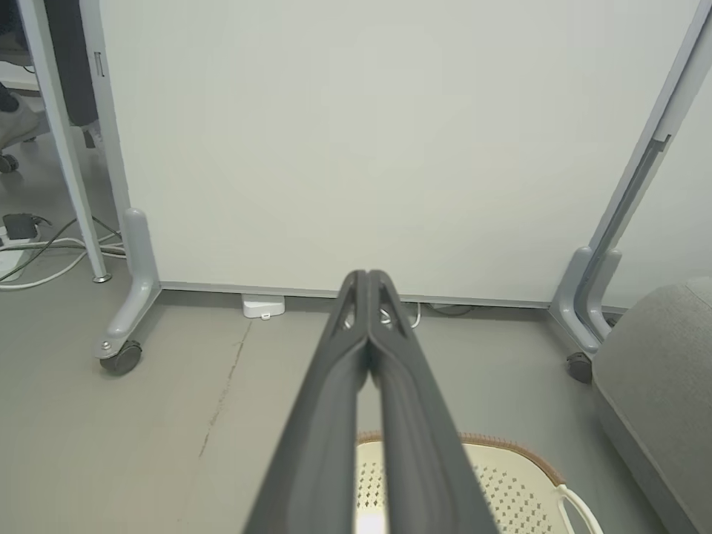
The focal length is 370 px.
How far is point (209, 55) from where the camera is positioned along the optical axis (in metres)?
0.57

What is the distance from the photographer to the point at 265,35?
55.4 centimetres

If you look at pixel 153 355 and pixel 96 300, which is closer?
pixel 153 355

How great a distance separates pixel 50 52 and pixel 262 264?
568 mm

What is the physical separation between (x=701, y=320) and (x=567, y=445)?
323 mm

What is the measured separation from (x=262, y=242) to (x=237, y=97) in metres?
0.28

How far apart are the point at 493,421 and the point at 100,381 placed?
714mm

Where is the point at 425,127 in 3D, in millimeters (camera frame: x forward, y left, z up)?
(636, -126, 251)

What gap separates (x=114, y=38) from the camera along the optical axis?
54.9 centimetres

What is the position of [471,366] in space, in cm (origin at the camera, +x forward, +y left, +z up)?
(77.7, -25.1, -21.5)

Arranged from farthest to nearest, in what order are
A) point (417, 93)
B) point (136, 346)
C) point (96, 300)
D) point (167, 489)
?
1. point (96, 300)
2. point (136, 346)
3. point (417, 93)
4. point (167, 489)

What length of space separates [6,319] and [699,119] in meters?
1.45

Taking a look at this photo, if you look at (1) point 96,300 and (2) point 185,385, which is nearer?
(2) point 185,385

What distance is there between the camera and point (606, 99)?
61.6 cm

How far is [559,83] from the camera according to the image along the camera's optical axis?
0.60 meters

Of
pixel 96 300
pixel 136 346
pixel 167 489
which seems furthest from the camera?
pixel 96 300

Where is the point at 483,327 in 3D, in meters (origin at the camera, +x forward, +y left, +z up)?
(0.886, -0.317, -0.149)

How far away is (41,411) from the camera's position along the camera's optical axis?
600 mm

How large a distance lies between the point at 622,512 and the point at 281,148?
822 millimetres

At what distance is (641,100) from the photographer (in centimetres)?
61.7

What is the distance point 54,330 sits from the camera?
75.2 centimetres

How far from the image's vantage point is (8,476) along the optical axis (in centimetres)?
51.2

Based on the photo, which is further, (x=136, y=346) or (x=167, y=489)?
(x=136, y=346)
